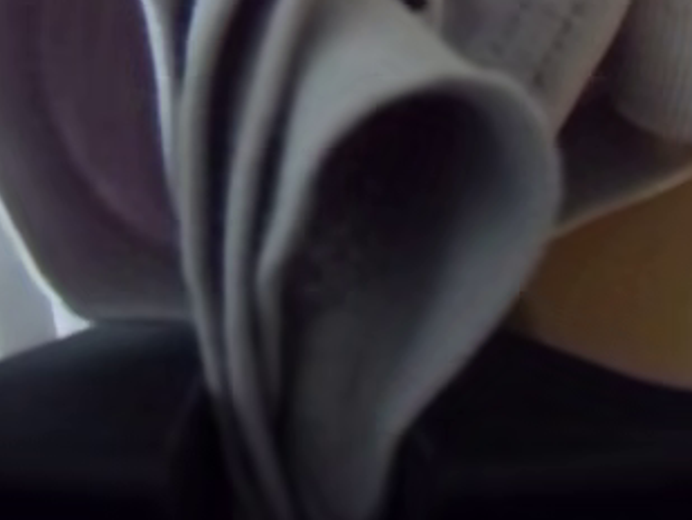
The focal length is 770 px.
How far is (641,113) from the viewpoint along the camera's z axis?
9.6 cm

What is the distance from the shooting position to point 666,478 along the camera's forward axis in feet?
0.14

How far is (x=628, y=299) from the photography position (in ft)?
0.36

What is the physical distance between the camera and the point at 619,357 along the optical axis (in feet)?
0.36

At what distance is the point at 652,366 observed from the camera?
0.355 ft

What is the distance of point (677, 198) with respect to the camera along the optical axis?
0.10 metres
